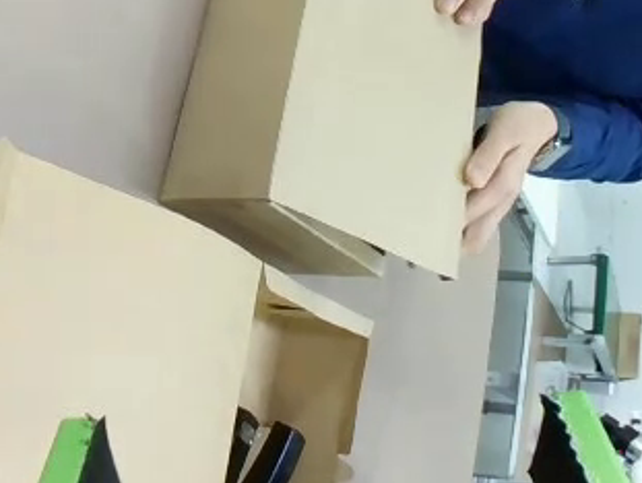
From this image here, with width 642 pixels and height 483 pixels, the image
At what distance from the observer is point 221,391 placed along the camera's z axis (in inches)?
15.76

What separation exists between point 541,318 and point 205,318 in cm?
194.2

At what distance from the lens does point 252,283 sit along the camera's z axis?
42.4 centimetres

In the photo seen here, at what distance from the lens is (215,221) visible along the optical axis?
503 millimetres

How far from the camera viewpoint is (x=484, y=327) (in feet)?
3.950

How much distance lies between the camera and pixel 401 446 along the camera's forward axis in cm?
89.0

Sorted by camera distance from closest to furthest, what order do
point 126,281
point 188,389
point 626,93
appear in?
point 126,281, point 188,389, point 626,93

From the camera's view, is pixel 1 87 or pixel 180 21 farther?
pixel 180 21

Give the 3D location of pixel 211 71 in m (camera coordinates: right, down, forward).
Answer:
(-0.072, -0.113, 0.484)

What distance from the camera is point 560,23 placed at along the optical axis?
0.723m

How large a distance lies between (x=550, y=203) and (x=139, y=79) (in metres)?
1.671

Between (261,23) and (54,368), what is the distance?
0.280m

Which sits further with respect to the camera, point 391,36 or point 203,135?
point 391,36

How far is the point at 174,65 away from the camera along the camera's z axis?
1.584ft

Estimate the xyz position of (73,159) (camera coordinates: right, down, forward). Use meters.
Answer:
(-0.140, -0.046, 0.406)

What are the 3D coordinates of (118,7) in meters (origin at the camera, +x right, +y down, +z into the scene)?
(-0.123, -0.143, 0.431)

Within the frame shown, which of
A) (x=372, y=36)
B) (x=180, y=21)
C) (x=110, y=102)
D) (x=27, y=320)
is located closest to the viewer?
(x=27, y=320)

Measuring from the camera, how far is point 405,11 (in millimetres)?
574

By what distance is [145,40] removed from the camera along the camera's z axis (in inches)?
17.95

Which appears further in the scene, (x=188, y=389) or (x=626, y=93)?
(x=626, y=93)

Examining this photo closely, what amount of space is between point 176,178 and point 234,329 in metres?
0.116

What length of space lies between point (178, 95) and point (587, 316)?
7.355 ft

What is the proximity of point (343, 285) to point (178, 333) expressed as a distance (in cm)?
37.9
